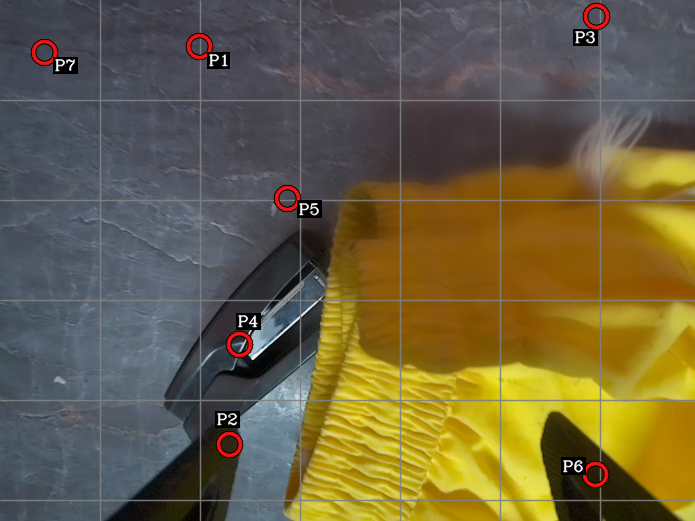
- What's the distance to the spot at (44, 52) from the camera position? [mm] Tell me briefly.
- Somewhere near 179 millimetres.
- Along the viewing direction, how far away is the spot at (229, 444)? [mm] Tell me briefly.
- The camera is 97 millimetres from the spot at (229, 444).
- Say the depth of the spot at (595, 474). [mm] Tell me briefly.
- 66 millimetres or so.
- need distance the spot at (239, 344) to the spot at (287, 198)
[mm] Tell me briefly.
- Looks like 73 millimetres.
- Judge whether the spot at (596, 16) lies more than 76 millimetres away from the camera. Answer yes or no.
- Yes.
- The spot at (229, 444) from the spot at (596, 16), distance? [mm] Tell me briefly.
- Roughly 238 millimetres in a straight line.
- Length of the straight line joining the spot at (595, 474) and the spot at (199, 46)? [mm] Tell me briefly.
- roughly 219 millimetres
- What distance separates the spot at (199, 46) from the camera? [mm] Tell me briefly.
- 172 millimetres or so.
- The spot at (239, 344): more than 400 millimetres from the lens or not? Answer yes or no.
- No.
